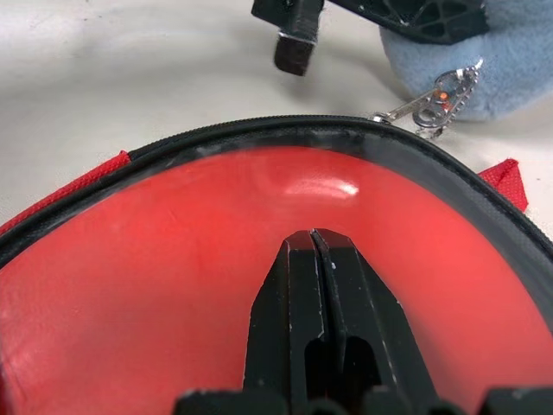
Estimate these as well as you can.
Tell me: pixel (26,28) or pixel (429,55), which is nearer the camera? Pixel (429,55)
I'm trying to tell which is farther from the camera, pixel (350,253) or pixel (487,242). Pixel (487,242)
How far away from the viewer does pixel (99,263) sit? In millimeters, please. 98 mm
Need depth of pixel (336,252) from the camera. In millimeters, please. 77 mm
How far apart are pixel (336,252) and pixel (350,253) in real space, point to point? In millimeters, please. 4 mm
Checking: how far is pixel (288,272) from my camera right now? In millimeters, please. 70 mm
